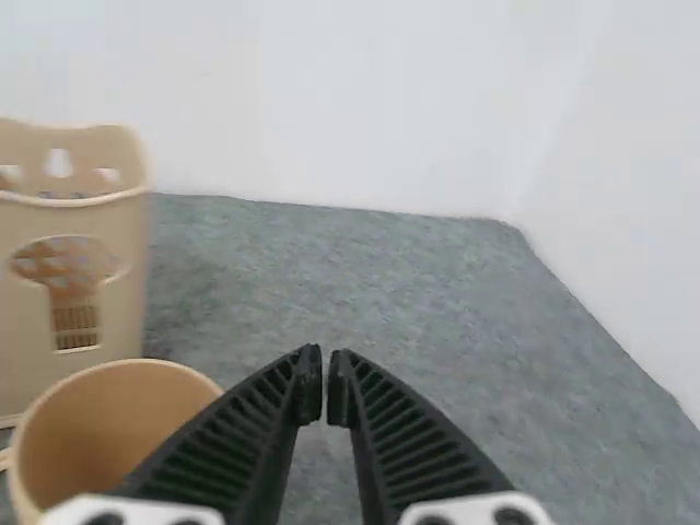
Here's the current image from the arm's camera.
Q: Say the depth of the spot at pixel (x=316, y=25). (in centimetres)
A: approx. 47.0 cm
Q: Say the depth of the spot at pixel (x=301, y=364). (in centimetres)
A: approx. 11.8 cm
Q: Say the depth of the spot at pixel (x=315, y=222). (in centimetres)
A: approx. 54.9 cm
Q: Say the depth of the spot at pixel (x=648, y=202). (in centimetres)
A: approx. 52.6 cm
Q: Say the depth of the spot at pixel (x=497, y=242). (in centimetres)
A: approx. 64.4 cm
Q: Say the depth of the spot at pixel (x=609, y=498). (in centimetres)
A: approx. 36.9 cm
